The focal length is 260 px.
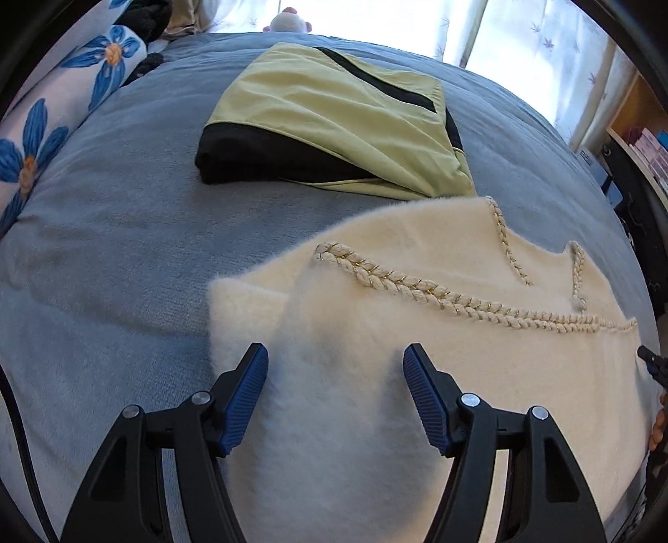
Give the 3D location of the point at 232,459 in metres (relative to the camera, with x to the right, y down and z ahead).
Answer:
(-0.049, 0.086, 0.097)

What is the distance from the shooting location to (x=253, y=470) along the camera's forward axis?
94 millimetres

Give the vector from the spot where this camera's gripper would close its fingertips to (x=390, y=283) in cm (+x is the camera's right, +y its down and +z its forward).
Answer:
(3.2, -3.5, 1.1)

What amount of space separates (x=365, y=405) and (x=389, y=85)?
38.1 centimetres

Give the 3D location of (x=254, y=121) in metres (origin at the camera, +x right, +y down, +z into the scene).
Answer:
(-0.066, -0.138, 0.180)

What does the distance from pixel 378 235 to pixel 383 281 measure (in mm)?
40

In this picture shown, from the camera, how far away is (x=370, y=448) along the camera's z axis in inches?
4.14

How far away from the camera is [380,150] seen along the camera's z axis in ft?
0.681

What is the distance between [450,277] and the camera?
0.161m

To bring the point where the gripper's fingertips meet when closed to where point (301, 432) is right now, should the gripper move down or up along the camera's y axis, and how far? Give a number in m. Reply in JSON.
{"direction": "down", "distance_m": 0.033}

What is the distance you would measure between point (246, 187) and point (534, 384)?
0.273m

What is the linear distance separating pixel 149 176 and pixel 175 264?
0.117 meters

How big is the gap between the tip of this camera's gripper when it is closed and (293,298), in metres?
0.034

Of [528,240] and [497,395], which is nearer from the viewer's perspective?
[497,395]

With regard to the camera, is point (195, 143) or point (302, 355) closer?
point (302, 355)

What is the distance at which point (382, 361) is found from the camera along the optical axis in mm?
125

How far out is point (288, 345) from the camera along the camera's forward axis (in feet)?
0.396

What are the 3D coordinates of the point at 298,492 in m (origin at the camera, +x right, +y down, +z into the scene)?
(-0.016, 0.097, 0.090)

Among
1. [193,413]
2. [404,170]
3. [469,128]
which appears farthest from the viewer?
[469,128]

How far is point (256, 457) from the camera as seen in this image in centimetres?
9.6

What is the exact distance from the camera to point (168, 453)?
0.317 feet

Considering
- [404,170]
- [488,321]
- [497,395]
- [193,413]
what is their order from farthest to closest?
[404,170]
[488,321]
[497,395]
[193,413]

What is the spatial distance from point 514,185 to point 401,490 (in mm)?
368

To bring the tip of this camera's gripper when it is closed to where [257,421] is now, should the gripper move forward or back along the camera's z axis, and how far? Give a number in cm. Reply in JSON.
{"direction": "back", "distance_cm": 2.7}

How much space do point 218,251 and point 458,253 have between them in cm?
17.3

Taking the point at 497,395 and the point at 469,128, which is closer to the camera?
the point at 497,395

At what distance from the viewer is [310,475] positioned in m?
0.095
